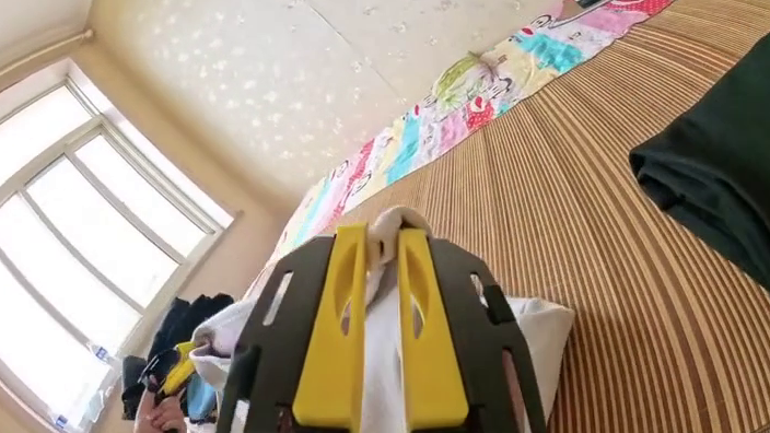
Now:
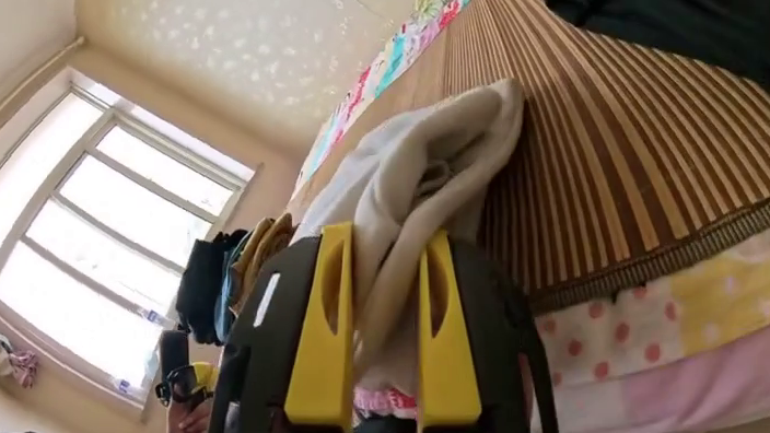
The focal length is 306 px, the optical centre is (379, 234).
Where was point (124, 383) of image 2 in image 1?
[61, 419]
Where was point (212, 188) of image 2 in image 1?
[186, 227]
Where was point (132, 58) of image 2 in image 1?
[134, 69]
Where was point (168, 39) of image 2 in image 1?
[176, 61]
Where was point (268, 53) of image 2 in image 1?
[274, 101]
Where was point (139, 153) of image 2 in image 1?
[118, 171]
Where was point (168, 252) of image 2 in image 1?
[128, 286]
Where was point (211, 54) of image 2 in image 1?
[216, 88]
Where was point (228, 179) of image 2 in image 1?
[203, 221]
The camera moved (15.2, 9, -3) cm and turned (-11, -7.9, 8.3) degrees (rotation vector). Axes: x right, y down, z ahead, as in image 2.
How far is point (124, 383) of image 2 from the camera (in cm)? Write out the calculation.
Match in image 1: (61, 419)
Lens distortion: too large to triangulate
Depth ≈ 138.9 cm
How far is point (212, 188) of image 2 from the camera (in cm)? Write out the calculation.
Match in image 1: (186, 227)
Lens distortion: too large to triangulate
Depth ≈ 219.8 cm
